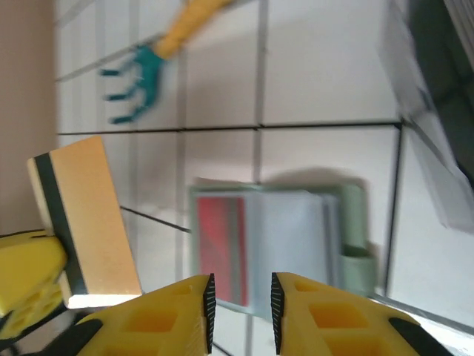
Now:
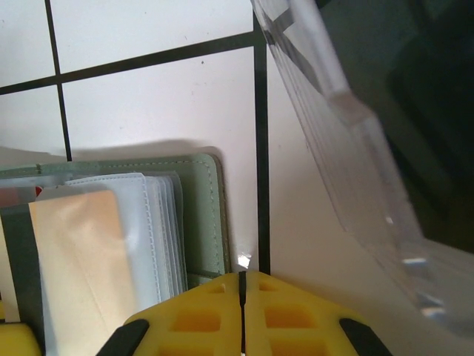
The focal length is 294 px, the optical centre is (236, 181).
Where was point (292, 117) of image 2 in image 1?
[417, 165]
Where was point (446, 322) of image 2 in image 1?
out of view
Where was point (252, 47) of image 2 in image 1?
[396, 128]
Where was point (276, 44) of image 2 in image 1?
[411, 128]
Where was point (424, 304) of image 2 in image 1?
out of view
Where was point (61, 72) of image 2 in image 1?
[262, 124]
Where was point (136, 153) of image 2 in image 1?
[310, 175]
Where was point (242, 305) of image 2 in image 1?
on the gripper
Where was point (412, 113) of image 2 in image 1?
out of view
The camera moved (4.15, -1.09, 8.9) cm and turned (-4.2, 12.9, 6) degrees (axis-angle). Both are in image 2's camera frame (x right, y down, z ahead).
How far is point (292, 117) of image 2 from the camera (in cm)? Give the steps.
Match in image 1: (417, 165)
Lens distortion: small
Without the rotation = (417, 165) rotated by (4.2, -12.9, -6) degrees = (333, 132)
Parallax in x = 333 - 292 = 41 px
Pixels from centre = 333 - 236 = 97 px
Depth = (focal length · move right - pixels from centre · move ahead) / parallax = (294 · 4.15 - 97 · 8.9) / 41 = (1220.1 - 863.3) / 41 = 356.8 / 41 = 8.7 cm
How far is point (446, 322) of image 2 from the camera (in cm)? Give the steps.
Match in image 1: out of view, so can't triangulate
Depth ≈ 6.9 cm
